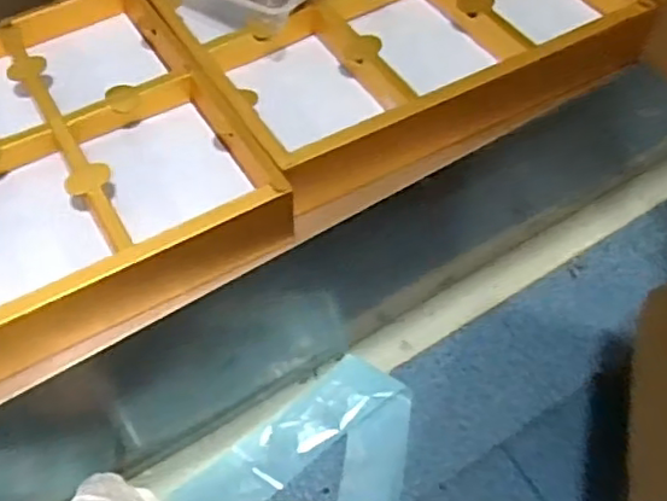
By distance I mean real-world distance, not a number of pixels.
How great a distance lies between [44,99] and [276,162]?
261 mm

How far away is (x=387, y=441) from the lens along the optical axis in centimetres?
98.0

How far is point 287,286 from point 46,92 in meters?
0.38

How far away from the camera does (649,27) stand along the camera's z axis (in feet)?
2.72

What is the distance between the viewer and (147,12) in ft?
2.57

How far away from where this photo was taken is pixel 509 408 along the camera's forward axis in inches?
40.78

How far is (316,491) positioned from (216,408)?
165 mm

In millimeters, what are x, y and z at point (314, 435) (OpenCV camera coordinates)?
(-31, 240, 976)

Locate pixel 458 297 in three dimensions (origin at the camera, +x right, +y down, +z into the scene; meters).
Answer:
(0.174, 0.067, 1.100)

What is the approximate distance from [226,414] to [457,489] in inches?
11.98

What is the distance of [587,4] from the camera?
84.1 centimetres

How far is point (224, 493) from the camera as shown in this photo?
93.2cm

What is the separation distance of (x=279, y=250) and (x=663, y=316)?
0.42 metres

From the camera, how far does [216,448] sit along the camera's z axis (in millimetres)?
944

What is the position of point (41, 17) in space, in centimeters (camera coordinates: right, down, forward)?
(-33.1, -26.2, 78.8)

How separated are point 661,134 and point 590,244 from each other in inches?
9.83

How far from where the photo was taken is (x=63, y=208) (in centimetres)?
68.0

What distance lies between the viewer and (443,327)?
1.09 metres
